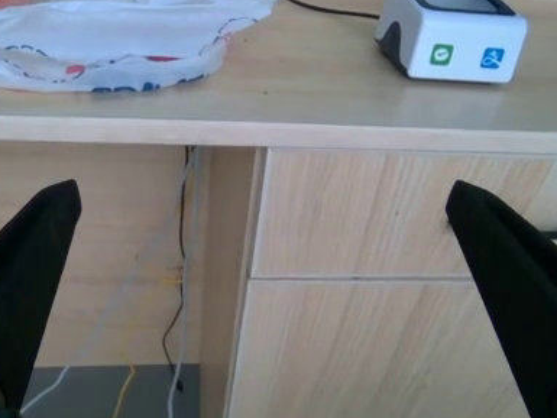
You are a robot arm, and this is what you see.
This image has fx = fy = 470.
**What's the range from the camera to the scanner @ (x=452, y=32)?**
40.3 centimeters.

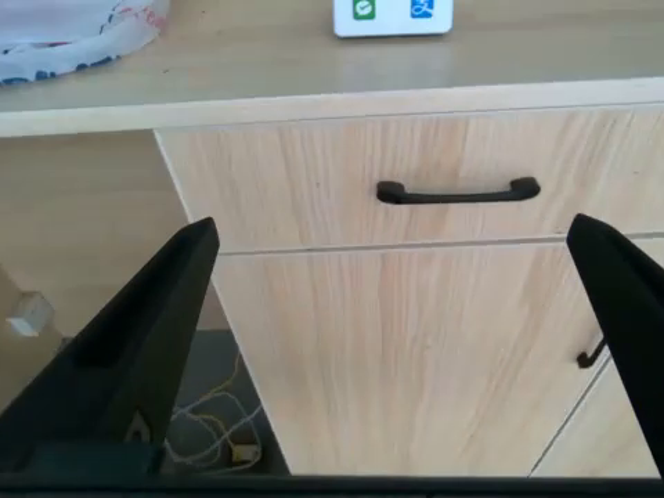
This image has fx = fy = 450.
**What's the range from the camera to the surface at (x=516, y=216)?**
39.3 centimeters.

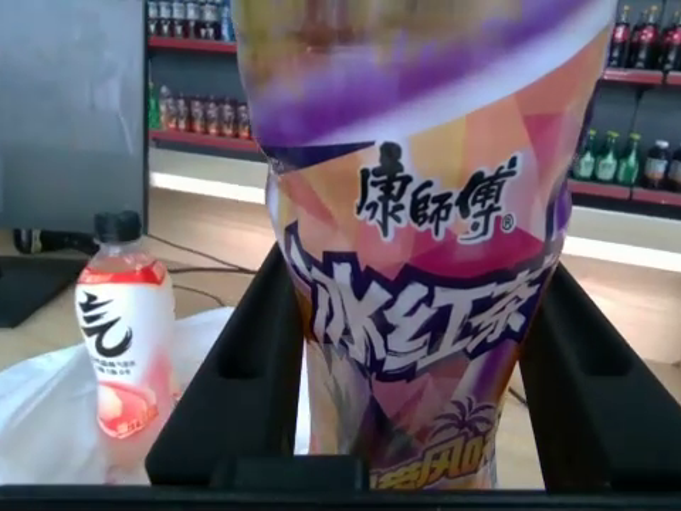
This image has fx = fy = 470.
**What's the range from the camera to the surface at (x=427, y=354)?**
8.4 centimeters.

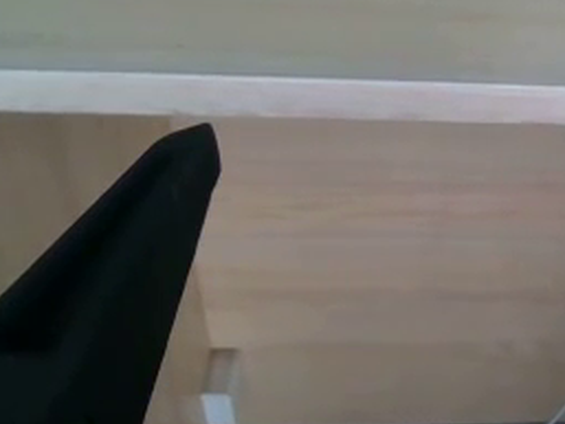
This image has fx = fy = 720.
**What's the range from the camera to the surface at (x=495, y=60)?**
28.3 centimeters.

